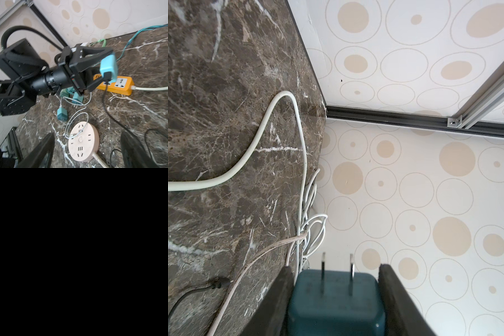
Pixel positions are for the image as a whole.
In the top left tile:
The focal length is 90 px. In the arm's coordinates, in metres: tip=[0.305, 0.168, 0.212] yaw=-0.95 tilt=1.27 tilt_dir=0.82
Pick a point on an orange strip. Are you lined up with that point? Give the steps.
Orange strip: pixel (124, 87)
Where the gripper would land, going straight down: (133, 158)
Gap right in the image ≈ 0.036 m (measured in the arm's xy plane; from this camera angle, the point appears left of the landing spot)
Gap up in the image ≈ 0.161 m
Image right, in the arm's axes = (cos(yaw), sin(yaw)) = (cos(-0.95), sin(-0.95)) = (0.582, -0.813)
Image up, in the arm's axes = (-sin(yaw), cos(yaw)) = (0.813, 0.582)
Move = gap right × image right + gap up × image up = 0.036 × (0.582, -0.813) + 0.161 × (0.813, 0.582) = (0.152, 0.064) m
New position = tip + move = (0.305, 0.168) + (0.152, 0.064) = (0.457, 0.232) m
Distance to move = √(0.152² + 0.064²) = 0.165 m
Lined up (within 0.02 m)? 0.165 ≥ 0.02, so no
